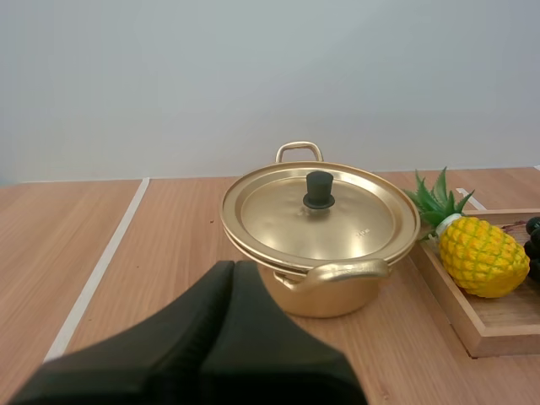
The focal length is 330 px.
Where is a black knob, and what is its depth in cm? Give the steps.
Location: (318, 188)
Endpoints: (318, 170), (318, 211)
Size in pixels = 211 - 170 = 41 px
Actual size ~ 3.6 cm
Distance from the camera = focal length * actual size / size in pixels = 330 * 3.6 / 41 = 29.0 cm
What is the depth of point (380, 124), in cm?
46.5
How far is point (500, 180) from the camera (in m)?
0.482
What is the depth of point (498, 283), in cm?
25.4
